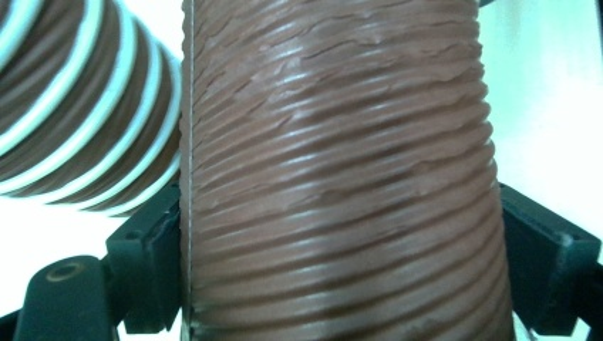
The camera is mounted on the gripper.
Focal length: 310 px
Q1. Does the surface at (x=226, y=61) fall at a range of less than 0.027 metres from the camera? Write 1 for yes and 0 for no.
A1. 0

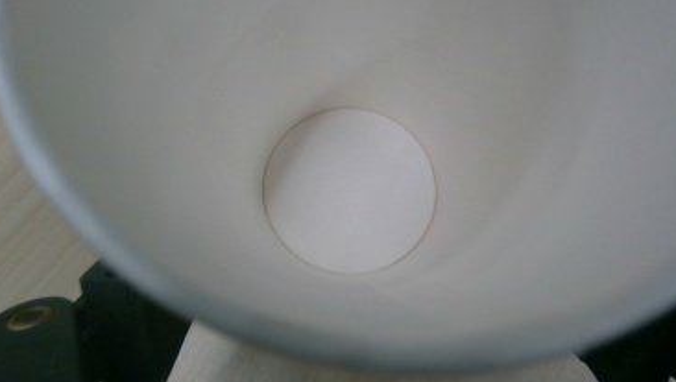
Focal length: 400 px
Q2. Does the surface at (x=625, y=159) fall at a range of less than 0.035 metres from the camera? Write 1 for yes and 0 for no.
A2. 0

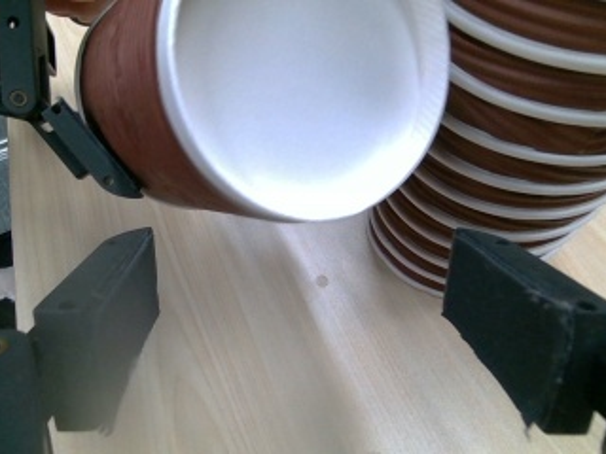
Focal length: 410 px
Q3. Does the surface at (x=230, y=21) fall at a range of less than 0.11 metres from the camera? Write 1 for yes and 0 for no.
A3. 1

